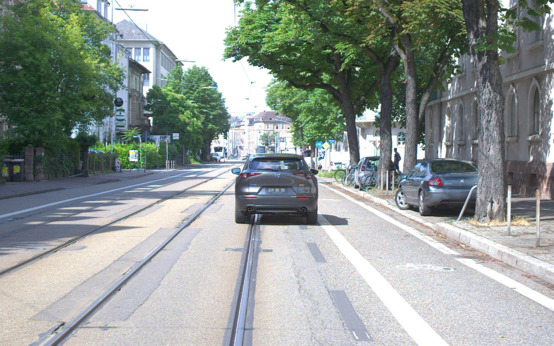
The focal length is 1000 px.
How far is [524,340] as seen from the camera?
865 centimetres

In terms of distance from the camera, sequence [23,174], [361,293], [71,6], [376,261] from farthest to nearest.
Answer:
[71,6] → [23,174] → [376,261] → [361,293]

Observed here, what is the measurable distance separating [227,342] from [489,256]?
9.05 meters

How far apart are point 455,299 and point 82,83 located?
146ft

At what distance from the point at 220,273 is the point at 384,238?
21.5 ft

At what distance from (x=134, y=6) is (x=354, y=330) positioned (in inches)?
1718

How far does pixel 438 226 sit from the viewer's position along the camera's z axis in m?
22.4

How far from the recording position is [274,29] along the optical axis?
50.1 metres

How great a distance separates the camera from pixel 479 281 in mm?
12829

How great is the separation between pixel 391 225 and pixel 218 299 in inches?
487

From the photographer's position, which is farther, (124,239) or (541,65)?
(541,65)

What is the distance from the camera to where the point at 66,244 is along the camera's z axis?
55.0ft

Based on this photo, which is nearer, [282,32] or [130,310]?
[130,310]

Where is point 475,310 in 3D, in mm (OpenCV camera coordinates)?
(2044, 1413, 10340)

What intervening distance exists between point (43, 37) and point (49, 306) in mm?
44152

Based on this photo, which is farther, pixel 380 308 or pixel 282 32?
pixel 282 32

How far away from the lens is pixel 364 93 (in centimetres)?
5223

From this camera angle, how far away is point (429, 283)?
40.8ft

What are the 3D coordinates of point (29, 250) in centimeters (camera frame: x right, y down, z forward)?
(-389, 121, 1578)

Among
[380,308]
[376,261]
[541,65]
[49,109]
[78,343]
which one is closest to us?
[78,343]

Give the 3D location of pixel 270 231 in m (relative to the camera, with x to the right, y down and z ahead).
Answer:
(-0.13, 1.14, 19.62)

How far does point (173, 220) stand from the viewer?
74.4ft

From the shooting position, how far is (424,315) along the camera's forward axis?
32.4 ft
